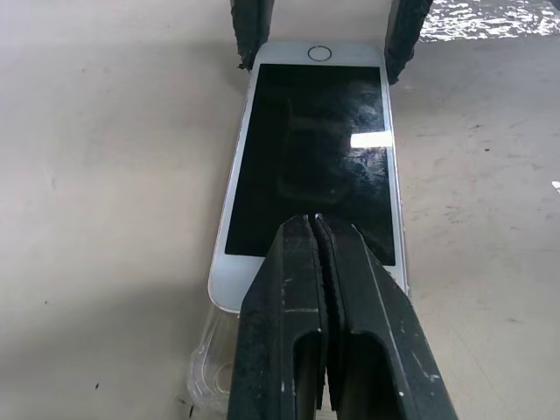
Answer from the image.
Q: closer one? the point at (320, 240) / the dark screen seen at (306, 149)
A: The point at (320, 240)
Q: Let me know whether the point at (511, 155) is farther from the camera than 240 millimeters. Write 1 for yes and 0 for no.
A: 0
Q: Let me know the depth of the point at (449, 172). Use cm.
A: 12.8 centimeters
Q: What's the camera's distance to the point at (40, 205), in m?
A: 0.125 meters
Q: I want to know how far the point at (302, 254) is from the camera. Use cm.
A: 7.3 centimeters
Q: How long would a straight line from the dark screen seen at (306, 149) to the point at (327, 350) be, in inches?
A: 3.0 inches
